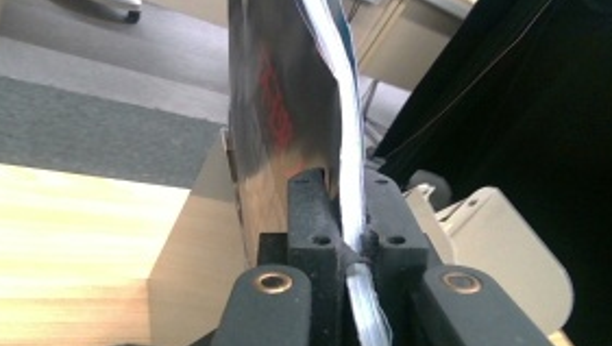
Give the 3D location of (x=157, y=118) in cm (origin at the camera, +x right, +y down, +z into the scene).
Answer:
(-49.8, -18.2, 157.0)

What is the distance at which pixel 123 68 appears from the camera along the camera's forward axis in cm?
167.5

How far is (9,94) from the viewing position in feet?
4.321

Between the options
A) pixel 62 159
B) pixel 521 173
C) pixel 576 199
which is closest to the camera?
pixel 62 159

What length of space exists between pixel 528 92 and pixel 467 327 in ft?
5.598

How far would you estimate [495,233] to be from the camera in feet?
1.532

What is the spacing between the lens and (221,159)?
30.0 cm

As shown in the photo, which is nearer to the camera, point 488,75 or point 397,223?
point 397,223

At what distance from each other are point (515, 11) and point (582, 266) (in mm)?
772

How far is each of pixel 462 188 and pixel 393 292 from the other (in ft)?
5.850

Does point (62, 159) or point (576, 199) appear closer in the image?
point (62, 159)

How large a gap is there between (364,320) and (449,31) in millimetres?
1894

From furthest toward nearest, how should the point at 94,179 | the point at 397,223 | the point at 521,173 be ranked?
the point at 521,173 → the point at 94,179 → the point at 397,223

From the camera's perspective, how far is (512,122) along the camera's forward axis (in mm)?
1643

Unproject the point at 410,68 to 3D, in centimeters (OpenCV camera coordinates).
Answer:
(41.2, -41.4, 189.8)

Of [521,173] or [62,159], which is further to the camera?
[521,173]

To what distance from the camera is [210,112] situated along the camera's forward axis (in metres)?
1.749

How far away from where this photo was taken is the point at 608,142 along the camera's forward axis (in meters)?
1.379

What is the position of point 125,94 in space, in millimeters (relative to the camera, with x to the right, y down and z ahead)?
(-612, -265, 1578)

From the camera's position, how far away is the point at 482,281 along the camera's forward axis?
0.238 feet

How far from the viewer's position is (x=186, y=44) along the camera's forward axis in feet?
6.640

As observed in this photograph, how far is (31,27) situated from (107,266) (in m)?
1.532

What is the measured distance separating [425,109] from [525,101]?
32.4 centimetres
